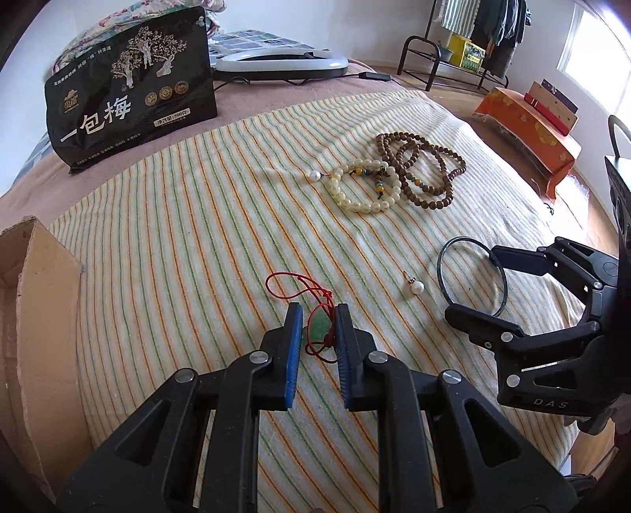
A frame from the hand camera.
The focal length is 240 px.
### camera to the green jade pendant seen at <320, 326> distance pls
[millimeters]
127

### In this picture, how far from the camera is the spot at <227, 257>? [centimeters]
14.6

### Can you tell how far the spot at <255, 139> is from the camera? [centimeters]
21.4

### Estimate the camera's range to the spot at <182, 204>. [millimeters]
166

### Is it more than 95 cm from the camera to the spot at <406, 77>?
Yes.

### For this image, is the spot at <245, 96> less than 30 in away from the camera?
Yes.

